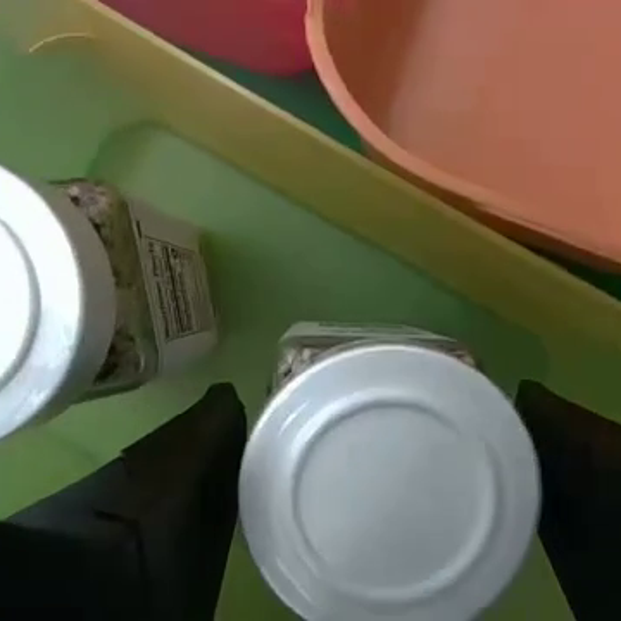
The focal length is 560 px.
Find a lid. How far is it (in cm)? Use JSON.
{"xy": [259, 433], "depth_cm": 8.0}
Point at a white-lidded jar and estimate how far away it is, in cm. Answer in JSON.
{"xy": [388, 489], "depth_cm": 7.8}
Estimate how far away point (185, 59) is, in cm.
12.7
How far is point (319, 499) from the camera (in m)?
0.078
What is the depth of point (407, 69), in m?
0.184
